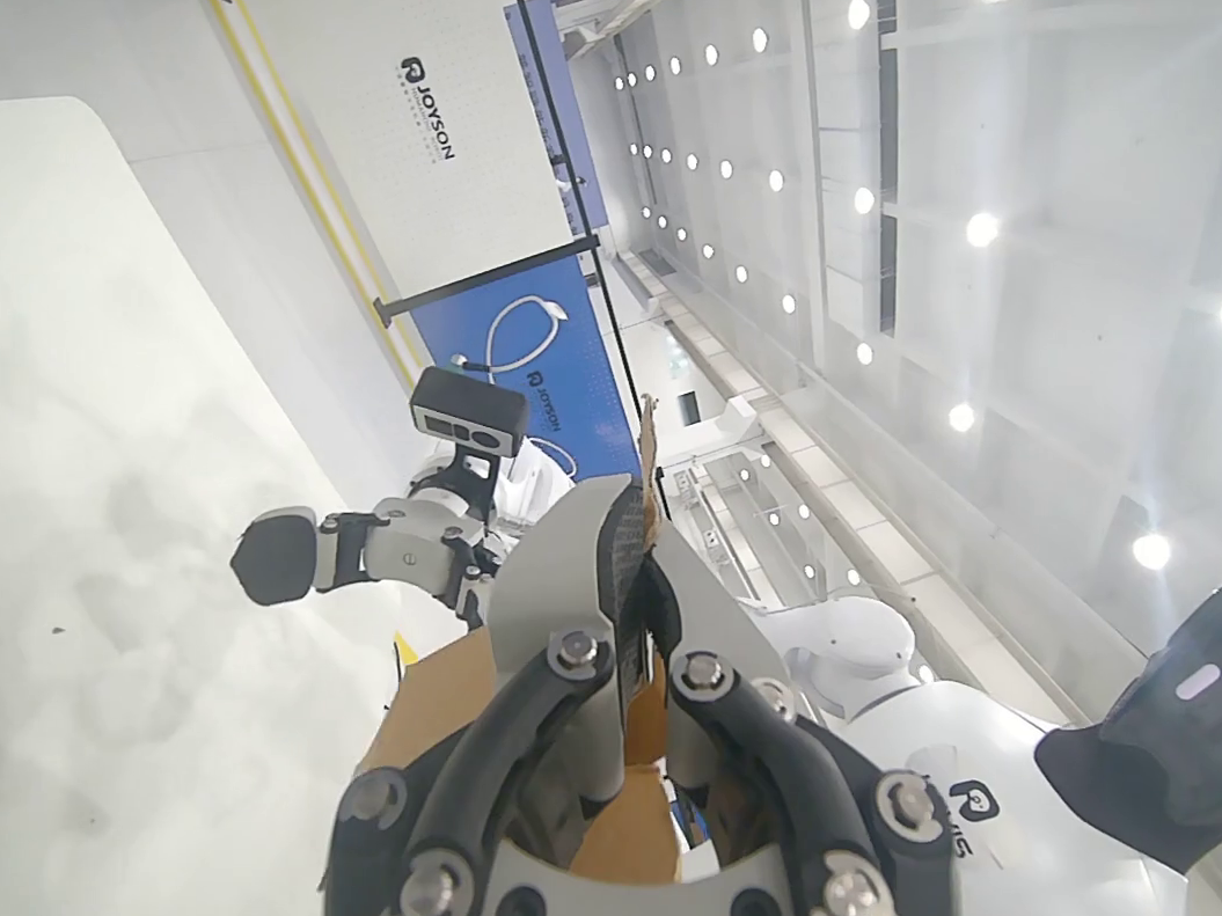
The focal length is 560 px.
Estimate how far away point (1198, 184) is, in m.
2.67
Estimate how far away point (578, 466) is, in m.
3.49
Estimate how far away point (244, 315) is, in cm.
164.0
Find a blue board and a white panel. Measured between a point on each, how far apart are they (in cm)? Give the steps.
Blue board: pixel (460, 335), depth ≈ 297.2 cm
White panel: pixel (399, 115), depth ≈ 234.6 cm
Difference in the image plane ≈ 78.3 cm
Depth difference = 297.2 - 234.6 = 62.6 cm
Distance = √(difference in the image plane² + depth difference²) = √(78.3² + 62.6²) = 100.2 cm
